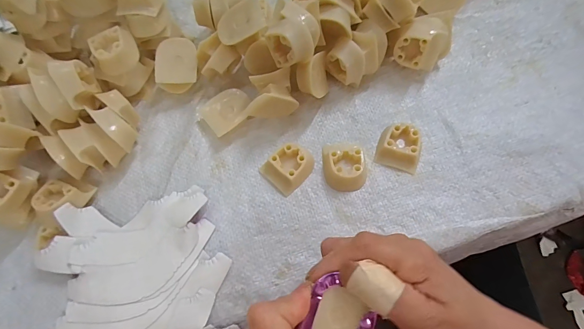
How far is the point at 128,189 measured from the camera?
290 mm

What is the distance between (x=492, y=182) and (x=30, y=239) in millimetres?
413

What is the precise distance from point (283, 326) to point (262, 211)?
0.134 meters

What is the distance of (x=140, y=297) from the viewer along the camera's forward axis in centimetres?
24.7

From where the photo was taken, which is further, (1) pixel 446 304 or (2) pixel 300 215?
(2) pixel 300 215

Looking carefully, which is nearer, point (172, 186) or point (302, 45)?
point (302, 45)

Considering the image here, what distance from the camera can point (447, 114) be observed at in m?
0.303

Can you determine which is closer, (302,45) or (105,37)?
(302,45)

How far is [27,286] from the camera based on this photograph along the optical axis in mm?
259

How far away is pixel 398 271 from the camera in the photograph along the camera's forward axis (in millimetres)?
167

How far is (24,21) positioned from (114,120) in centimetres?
12.5

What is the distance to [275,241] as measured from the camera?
265mm

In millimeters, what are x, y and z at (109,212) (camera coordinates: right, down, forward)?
(-168, 44, 281)

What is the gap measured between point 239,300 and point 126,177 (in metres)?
0.159

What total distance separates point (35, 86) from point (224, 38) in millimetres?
163

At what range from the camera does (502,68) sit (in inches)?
12.54

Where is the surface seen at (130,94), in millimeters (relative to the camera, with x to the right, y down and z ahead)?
(-164, -71, 312)

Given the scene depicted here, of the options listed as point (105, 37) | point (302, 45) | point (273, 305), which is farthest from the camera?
point (105, 37)

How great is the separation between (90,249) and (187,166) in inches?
4.12

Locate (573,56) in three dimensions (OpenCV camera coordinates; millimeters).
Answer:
(285, -109, 315)

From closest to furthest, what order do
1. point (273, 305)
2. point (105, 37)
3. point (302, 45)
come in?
point (273, 305) < point (302, 45) < point (105, 37)

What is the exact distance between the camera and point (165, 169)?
293 millimetres

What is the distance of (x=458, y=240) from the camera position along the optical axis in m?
0.260
